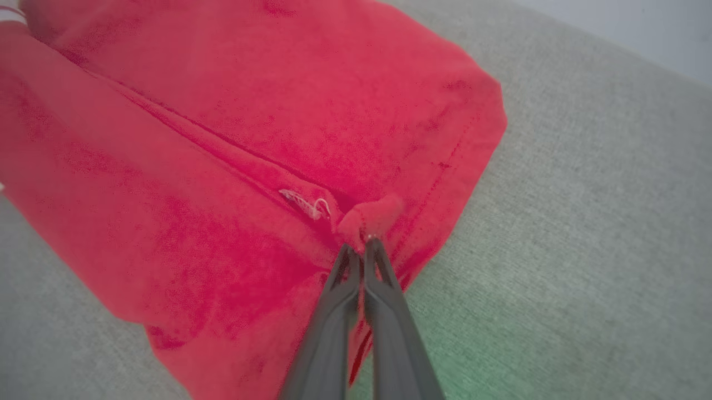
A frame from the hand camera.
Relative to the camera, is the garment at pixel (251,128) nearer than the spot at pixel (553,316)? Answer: nope
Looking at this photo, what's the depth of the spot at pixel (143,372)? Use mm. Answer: roughly 122 millimeters
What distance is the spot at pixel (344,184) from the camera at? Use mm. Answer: roughly 134 millimeters
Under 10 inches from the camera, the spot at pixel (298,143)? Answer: yep
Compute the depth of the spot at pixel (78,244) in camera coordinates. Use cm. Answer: roughly 13 centimeters
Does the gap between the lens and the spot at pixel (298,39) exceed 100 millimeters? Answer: yep
